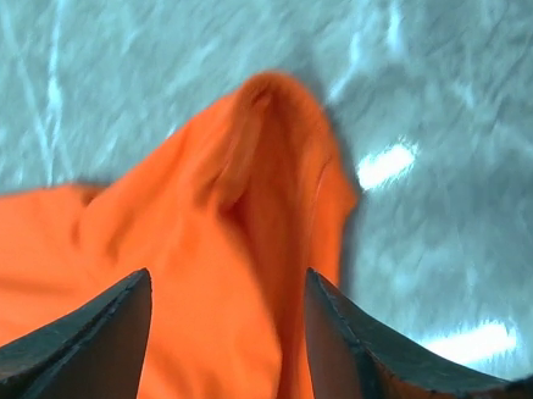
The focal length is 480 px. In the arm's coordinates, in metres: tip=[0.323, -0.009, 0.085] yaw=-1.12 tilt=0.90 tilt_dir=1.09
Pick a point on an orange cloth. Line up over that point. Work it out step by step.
Orange cloth: at (242, 201)
Spot straight below the gripper: (322, 245)
Offset right in the picture ≈ -0.032 m
Offset up in the picture ≈ 0.017 m
Picture right, in the arm's axes = (cos(yaw), sin(yaw)) = (cos(-1.12), sin(-1.12)) = (0.436, -0.900)
Picture up, in the arm's axes = (-sin(yaw), cos(yaw)) = (0.900, 0.436)
Move = offset right × picture right + offset up × picture up = -0.032 × (0.436, -0.900) + 0.017 × (0.900, 0.436) = (0.001, 0.036) m
New position = tip + move = (0.323, -0.009) + (0.001, 0.036) = (0.324, 0.027) m
Distance to move = √(0.001² + 0.036²) = 0.036 m
Lined up to begin with (within 0.02 m)? 0.036 ≥ 0.02, so no
